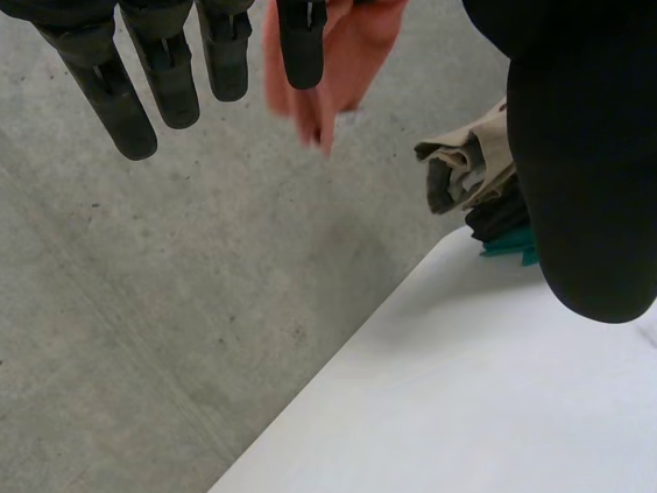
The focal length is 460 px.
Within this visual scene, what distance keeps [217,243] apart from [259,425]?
0.980 feet

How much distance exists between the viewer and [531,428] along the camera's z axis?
376 mm

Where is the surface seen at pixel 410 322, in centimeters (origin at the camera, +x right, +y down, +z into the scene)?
(12.8, 11.9, 71.8)

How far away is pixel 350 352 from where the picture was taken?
2.528 ft

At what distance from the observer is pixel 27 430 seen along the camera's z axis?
549mm

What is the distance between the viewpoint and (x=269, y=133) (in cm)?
83.9

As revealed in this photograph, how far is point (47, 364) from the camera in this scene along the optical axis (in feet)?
1.892

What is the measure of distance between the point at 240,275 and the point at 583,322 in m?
0.494

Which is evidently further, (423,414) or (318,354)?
(318,354)

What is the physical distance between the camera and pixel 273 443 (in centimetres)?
64.6

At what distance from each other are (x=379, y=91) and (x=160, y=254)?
605 millimetres

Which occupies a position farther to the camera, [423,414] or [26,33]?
[26,33]

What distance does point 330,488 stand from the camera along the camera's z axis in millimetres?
468

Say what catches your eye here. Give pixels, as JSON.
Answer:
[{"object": "towel", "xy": [345, 48]}]

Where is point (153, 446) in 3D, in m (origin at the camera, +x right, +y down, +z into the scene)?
(-0.245, 0.280, 0.620)

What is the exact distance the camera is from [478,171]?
634mm

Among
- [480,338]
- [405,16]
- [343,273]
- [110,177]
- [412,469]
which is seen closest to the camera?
[412,469]

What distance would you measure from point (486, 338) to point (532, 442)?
7.19 inches
